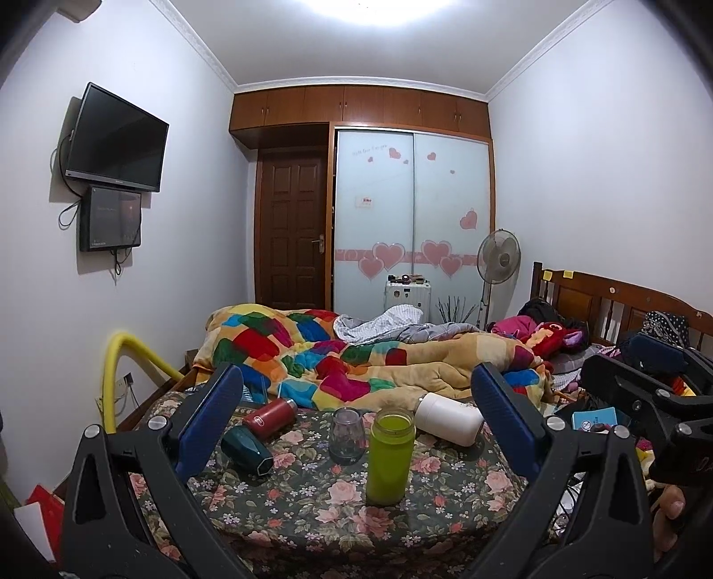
- The patchwork quilt at pixel (356,351) — depth?
- ~1.072 m
- How far does the camera sit from the green cup at pixel (389,454)?
- ~0.306 m
- Which lies at the greater depth: the floral-clothed table at pixel (311,503) or the white cup at pixel (450,419)?
- the white cup
- From the surface at (441,440), how far is the green cup at pixel (389,454)?
- ~0.241 m
- Please compare the fan at pixel (498,261) and the dark teal cup at pixel (247,449) and say which is nearer to the camera.
- the dark teal cup
